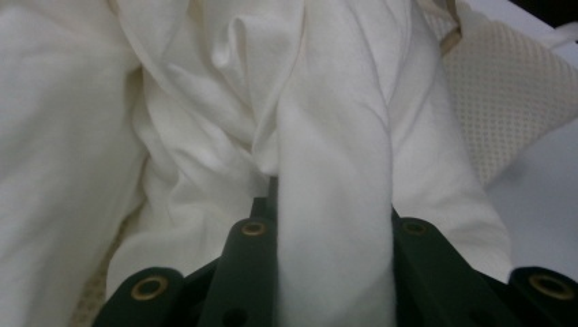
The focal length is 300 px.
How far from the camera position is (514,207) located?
0.586 feet

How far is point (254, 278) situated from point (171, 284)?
17 mm

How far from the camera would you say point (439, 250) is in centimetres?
6.4

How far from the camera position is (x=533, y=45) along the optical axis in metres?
0.161

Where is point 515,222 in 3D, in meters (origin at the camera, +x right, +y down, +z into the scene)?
(0.134, 0.035, 0.173)

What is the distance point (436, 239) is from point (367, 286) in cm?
1.9

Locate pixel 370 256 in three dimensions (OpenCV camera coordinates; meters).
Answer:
(0.019, 0.022, 0.069)

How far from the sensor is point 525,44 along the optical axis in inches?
6.38

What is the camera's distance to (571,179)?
0.197 meters

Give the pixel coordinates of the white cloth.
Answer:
[205,136]

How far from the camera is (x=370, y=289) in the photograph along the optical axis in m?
0.067

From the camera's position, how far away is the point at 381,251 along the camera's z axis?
2.71 inches

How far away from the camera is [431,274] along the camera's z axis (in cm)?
5.6
